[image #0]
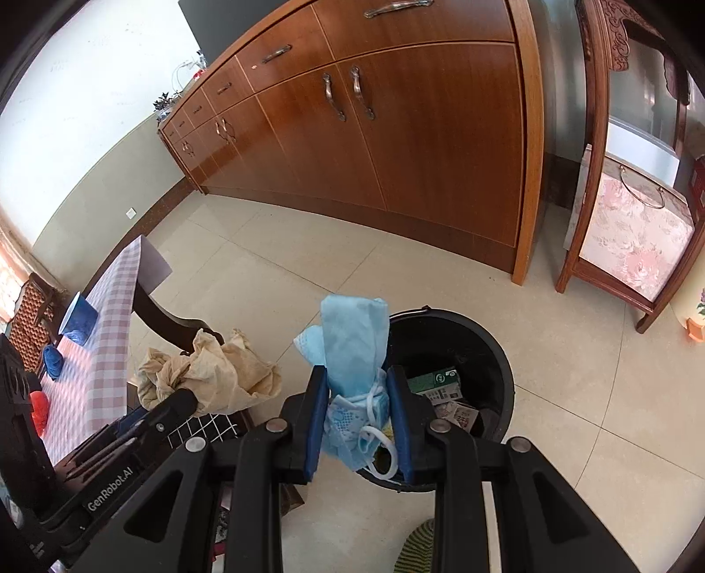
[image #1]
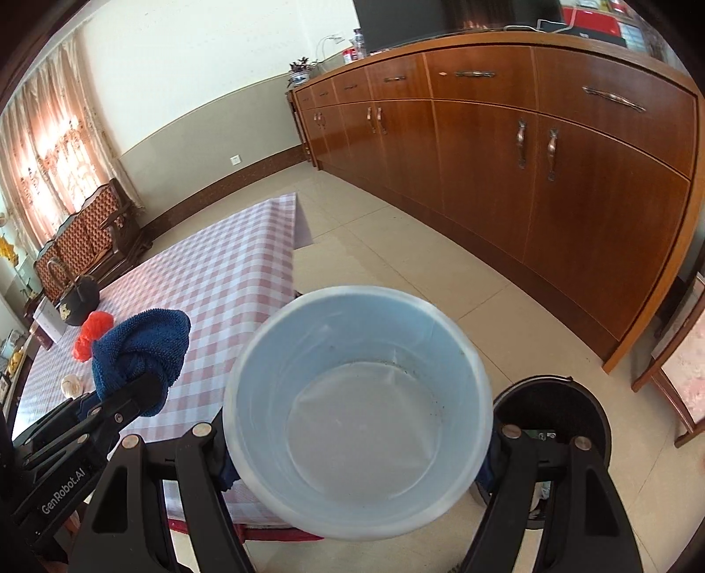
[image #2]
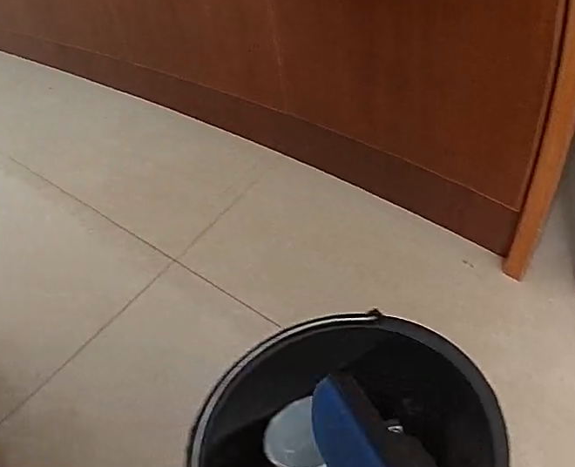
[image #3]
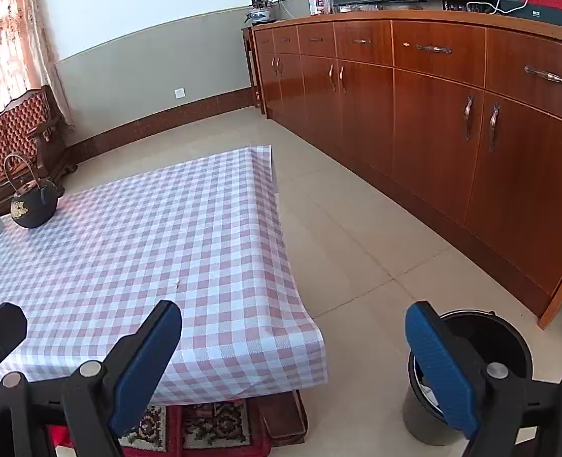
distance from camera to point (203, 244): 44.9 centimetres
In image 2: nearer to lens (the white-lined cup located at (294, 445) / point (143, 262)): the white-lined cup located at (294, 445)
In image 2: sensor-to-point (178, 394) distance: 65.1 centimetres
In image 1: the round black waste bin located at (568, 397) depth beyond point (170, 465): 26.9 centimetres
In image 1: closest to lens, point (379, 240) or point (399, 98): point (399, 98)
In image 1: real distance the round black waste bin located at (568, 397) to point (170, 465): 50.6 centimetres
